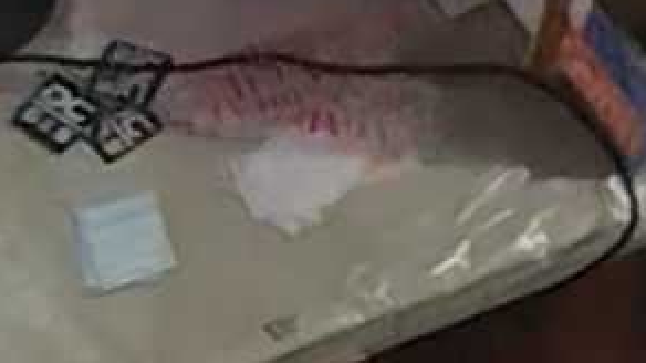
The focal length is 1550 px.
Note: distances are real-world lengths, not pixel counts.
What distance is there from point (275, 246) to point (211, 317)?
0.051 metres

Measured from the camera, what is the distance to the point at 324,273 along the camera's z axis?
2.505 feet

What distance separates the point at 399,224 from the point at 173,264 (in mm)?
115

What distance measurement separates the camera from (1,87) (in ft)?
2.713

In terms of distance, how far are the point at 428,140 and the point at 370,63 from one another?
6.0cm

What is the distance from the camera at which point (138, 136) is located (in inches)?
32.21

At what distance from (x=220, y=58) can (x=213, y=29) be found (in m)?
0.018

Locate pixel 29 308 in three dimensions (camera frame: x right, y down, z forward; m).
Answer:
(-0.144, 0.062, 0.753)

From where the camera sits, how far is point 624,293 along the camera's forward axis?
143.9 cm

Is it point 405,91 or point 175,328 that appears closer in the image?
point 175,328

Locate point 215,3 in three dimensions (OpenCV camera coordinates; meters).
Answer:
(-0.060, -0.099, 0.860)

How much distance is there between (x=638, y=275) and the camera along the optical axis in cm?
143.0

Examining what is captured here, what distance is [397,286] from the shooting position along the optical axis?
2.512 feet

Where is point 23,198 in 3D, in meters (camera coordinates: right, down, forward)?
(-0.155, 0.008, 0.796)

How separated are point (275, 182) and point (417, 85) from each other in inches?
3.88

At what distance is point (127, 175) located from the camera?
2.629 feet

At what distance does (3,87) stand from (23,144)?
0.118 feet

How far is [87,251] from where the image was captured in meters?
0.772

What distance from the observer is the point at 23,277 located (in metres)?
0.765
